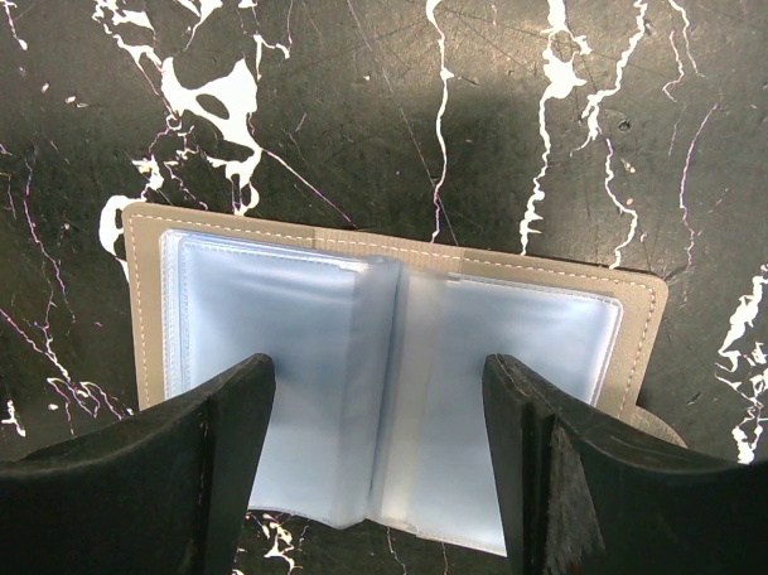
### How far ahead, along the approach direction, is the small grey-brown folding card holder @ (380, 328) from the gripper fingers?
11 mm.

